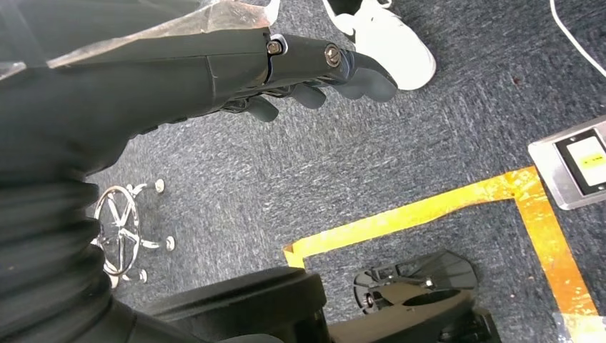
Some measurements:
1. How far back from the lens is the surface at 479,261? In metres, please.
Close to 0.49 m.
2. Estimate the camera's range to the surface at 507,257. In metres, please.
Close to 0.47 m.
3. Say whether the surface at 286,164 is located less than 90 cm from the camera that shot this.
Yes
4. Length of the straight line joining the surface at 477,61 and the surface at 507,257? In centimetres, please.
Looks like 32 cm.
